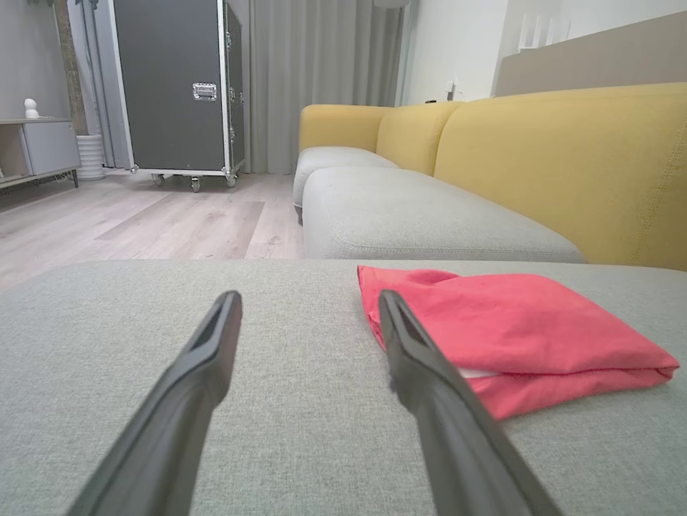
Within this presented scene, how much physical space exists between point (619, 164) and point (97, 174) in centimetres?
336.5

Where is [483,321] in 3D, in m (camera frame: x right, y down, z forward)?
(0.108, 0.049, 0.281)

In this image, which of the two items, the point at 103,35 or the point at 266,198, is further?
the point at 103,35

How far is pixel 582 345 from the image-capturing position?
0.27m

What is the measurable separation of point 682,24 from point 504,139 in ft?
1.57

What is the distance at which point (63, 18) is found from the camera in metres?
2.45

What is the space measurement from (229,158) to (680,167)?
2408mm

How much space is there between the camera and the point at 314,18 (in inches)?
127.46

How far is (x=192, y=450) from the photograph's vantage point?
6.3 cm

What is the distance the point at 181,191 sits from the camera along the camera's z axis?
253.3 centimetres

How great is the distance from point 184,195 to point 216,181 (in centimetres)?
49.3

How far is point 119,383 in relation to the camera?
8.91 inches

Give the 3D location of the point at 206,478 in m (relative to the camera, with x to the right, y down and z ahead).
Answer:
(-0.073, 0.119, 0.175)

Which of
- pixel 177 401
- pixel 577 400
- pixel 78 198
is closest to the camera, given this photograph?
pixel 177 401

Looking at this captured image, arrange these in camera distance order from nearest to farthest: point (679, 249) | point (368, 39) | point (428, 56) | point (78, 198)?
point (679, 249) < point (78, 198) < point (428, 56) < point (368, 39)

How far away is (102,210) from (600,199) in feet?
7.57

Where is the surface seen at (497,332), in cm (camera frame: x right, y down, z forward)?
(11.4, 5.6, 26.9)

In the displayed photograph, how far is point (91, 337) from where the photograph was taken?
27.3cm

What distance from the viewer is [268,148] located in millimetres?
3565

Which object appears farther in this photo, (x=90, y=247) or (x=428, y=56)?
(x=428, y=56)

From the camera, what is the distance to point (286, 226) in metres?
1.89

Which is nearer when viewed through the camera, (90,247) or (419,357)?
(419,357)

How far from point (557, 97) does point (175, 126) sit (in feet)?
7.45
